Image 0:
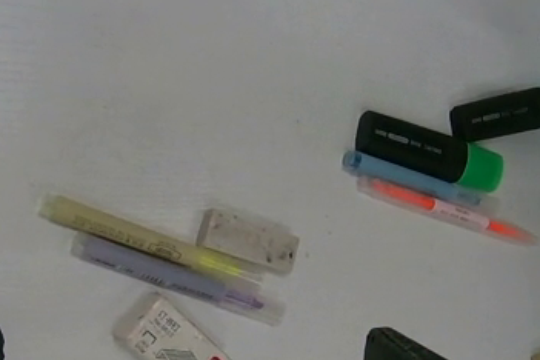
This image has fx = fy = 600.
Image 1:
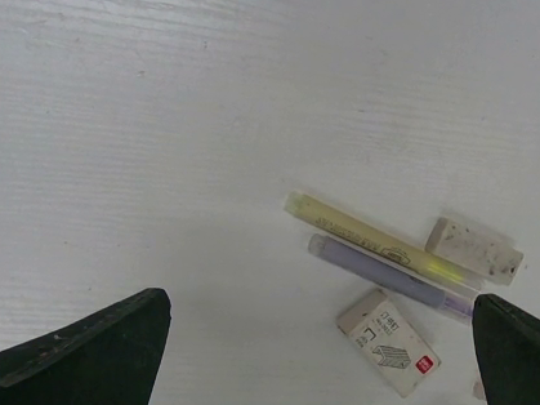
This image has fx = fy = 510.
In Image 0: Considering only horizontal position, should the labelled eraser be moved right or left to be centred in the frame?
right
